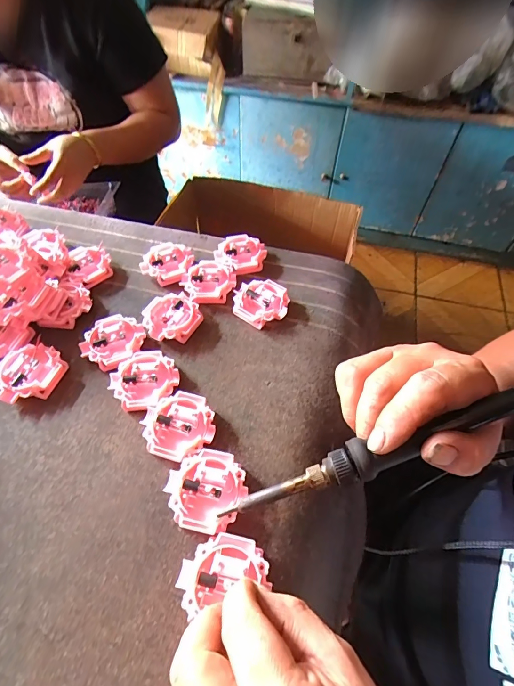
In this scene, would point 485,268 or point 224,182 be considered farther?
point 485,268

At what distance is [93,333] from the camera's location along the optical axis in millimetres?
323

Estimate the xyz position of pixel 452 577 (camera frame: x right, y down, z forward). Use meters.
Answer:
(0.163, 0.195, 0.298)

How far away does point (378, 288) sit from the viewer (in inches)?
50.69

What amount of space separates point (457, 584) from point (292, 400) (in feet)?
0.658

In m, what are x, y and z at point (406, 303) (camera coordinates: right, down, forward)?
(0.525, -0.138, 1.250)

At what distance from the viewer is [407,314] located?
4.037 ft

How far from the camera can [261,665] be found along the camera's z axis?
0.153 meters

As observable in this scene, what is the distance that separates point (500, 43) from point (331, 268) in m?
1.166

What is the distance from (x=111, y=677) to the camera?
0.201 metres

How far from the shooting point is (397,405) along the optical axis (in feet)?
0.618

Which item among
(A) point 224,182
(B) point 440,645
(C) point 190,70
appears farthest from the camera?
(C) point 190,70

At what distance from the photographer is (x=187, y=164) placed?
1.344 meters

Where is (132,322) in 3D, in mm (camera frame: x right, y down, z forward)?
(-117, -19, 333)

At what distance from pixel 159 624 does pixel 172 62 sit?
55.32 inches

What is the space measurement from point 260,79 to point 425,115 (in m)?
0.506

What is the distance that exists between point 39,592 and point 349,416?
22.3cm

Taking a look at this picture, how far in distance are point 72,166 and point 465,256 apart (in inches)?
52.36

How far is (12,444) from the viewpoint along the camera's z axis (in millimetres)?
278

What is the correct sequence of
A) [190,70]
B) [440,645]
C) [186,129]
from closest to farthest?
[440,645] → [190,70] → [186,129]

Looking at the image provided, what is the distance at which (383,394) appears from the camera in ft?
0.670

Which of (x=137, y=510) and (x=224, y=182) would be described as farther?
(x=224, y=182)

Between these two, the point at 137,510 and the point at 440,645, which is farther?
the point at 440,645
